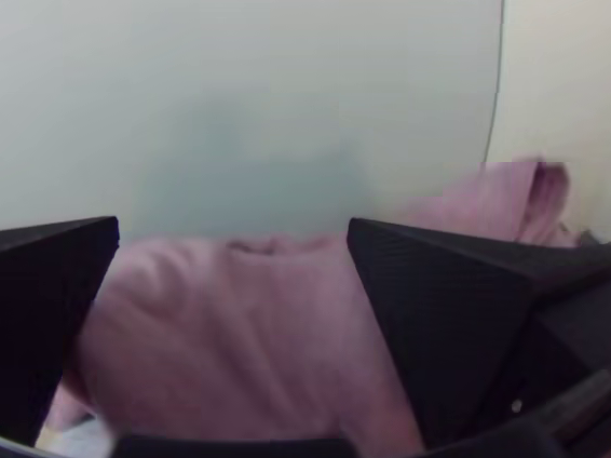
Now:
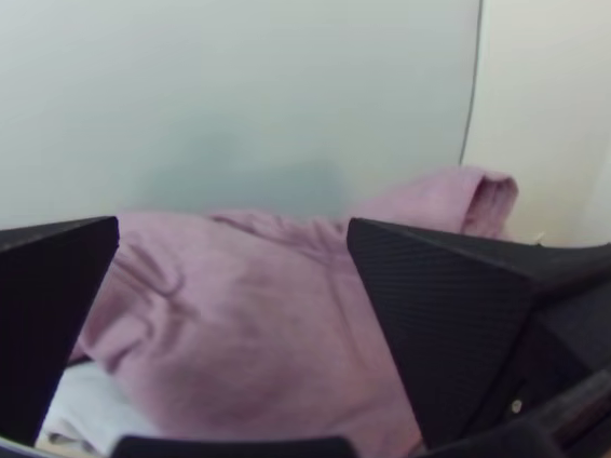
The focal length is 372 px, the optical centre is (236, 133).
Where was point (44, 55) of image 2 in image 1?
[29, 84]
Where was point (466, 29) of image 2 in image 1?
[488, 28]
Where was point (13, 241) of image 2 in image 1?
on the gripper
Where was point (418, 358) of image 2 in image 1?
on the gripper
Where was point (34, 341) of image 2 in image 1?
on the gripper
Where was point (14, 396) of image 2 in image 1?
on the gripper
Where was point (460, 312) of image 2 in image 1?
on the gripper
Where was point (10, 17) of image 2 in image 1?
out of view
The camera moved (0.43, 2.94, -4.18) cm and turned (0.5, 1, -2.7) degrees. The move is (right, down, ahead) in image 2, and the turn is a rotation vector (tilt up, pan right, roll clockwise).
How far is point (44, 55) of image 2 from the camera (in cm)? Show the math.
In image 1: (29, 84)
Lens distortion: too large to triangulate
Depth by eye ≈ 34.7 cm
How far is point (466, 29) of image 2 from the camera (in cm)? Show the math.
In image 1: (488, 28)
Lens distortion: too large to triangulate
Depth by eye ≈ 45.6 cm
